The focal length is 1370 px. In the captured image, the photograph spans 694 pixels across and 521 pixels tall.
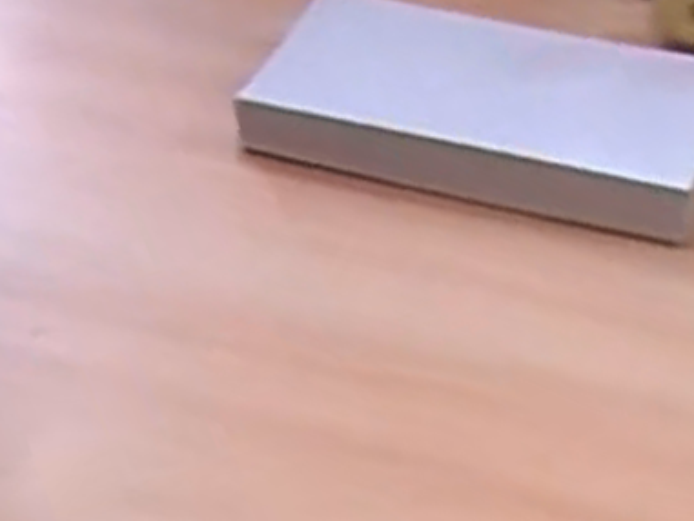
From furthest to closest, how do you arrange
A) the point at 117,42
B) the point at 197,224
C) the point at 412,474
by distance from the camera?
1. the point at 117,42
2. the point at 197,224
3. the point at 412,474

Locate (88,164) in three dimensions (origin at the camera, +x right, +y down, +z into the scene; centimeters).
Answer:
(-15.3, -5.6, 83.2)

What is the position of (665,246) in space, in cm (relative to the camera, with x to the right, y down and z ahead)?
(16.7, -0.7, 71.3)

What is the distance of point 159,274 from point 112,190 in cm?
10.1

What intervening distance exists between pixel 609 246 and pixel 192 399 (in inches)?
9.16

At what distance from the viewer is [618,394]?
2.106 feet

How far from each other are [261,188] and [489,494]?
10.26 inches

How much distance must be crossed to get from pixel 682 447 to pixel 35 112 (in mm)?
463

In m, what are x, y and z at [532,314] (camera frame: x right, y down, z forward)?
(0.093, 0.027, 0.683)

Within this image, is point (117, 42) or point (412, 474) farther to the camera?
point (117, 42)

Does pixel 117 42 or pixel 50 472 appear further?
pixel 117 42

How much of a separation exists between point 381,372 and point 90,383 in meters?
0.140

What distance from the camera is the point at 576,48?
0.805 meters

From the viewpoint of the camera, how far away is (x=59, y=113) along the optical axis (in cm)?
87.2

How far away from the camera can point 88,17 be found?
0.953 m

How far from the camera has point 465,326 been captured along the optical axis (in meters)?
0.681

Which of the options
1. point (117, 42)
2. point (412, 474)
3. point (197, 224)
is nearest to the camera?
point (412, 474)

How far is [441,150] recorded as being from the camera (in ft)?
2.511

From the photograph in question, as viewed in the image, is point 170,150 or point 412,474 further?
point 170,150

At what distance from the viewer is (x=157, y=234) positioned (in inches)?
30.03

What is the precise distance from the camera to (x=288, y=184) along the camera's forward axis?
791mm

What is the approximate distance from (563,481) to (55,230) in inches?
13.21

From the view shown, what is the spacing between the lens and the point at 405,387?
2.147ft
